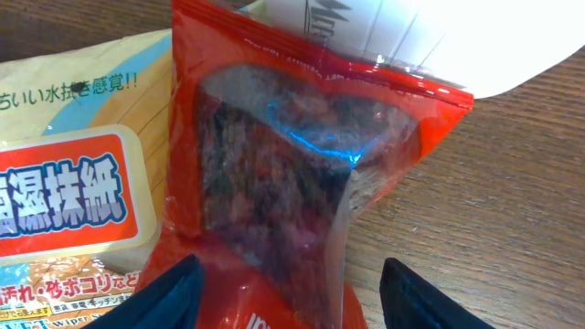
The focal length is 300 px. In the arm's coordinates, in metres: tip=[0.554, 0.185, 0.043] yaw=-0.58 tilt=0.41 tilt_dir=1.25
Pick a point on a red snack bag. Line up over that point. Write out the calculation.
Red snack bag: pixel (303, 127)
Spot straight below the gripper: (301, 234)
Gap right in the picture ≈ 0.004 m
Gap up in the picture ≈ 0.047 m
Picture right, in the arm's axes = (cos(yaw), sin(yaw)) = (cos(-0.58), sin(-0.58)) = (0.836, -0.548)
Picture up, in the arm's axes = (-sin(yaw), cos(yaw)) = (0.548, 0.836)
Move = gap right × picture right + gap up × picture up = 0.004 × (0.836, -0.548) + 0.047 × (0.548, 0.836) = (0.029, 0.037) m
Target = tip + move = (0.554, 0.185) + (0.029, 0.037) = (0.583, 0.222) m
Length of the move = √(0.029² + 0.037²) = 0.047 m
Lined up before moving (within 0.02 m)? 0.047 ≥ 0.02, so no
